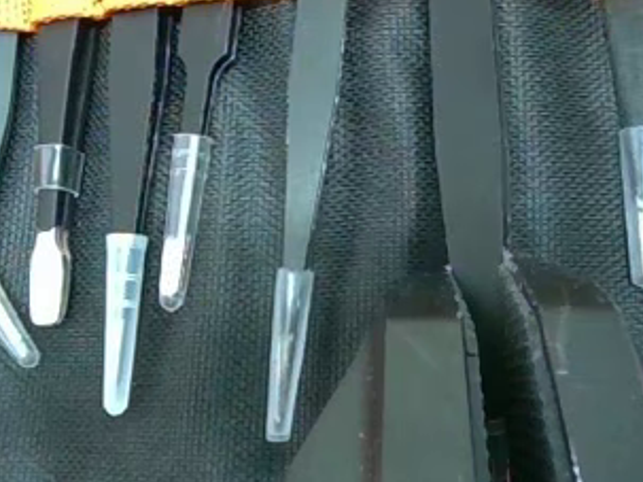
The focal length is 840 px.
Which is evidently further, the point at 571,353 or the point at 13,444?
the point at 13,444

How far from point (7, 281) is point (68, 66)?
35 mm

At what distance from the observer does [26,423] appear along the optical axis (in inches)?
5.11

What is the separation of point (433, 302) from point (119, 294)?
0.063 m

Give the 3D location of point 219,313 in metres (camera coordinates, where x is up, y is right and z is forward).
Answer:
(-0.011, -0.015, 0.127)

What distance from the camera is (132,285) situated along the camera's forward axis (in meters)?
0.130

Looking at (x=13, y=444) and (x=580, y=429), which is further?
(x=13, y=444)

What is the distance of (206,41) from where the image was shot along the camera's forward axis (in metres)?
0.133

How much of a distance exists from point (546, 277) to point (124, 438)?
0.070 m

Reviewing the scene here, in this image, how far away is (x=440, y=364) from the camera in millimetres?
72

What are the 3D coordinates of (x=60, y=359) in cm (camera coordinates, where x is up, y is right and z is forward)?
(-1.8, -3.9, 13.1)

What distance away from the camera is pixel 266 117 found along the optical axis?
0.131 metres

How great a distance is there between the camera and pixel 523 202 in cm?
11.8

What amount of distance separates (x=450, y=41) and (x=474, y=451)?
0.243 feet

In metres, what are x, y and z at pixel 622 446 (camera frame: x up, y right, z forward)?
(-0.016, 0.023, 0.063)

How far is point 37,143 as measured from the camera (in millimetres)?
136

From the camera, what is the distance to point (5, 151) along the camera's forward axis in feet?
0.454

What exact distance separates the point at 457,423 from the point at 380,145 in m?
0.065

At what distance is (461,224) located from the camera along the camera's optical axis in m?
0.105

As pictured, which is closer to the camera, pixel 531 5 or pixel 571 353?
pixel 571 353
